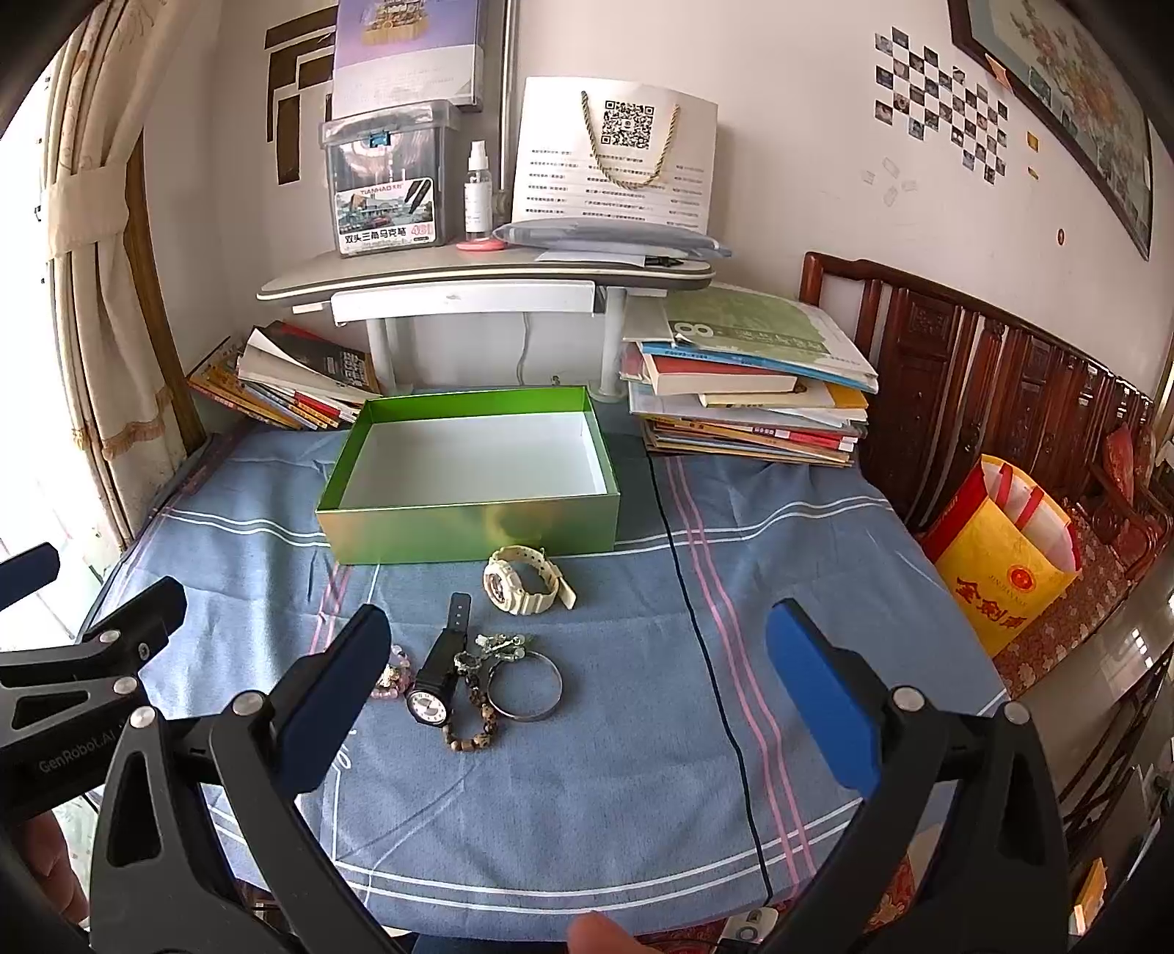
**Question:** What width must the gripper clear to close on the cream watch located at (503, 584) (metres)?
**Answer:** The width of the cream watch located at (503, 584) is 0.067 metres.

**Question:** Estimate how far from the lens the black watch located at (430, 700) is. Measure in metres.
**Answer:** From the lens, the black watch located at (430, 700) is about 0.274 metres away.

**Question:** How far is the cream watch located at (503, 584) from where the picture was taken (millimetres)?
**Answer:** In this image, the depth of the cream watch located at (503, 584) is roughly 350 millimetres.

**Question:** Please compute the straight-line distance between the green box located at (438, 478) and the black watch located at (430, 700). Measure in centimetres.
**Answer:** distance from the green box located at (438, 478) to the black watch located at (430, 700) is roughly 28.1 centimetres

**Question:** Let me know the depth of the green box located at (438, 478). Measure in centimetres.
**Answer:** Along the camera's viewing axis, the green box located at (438, 478) is 50.2 centimetres out.

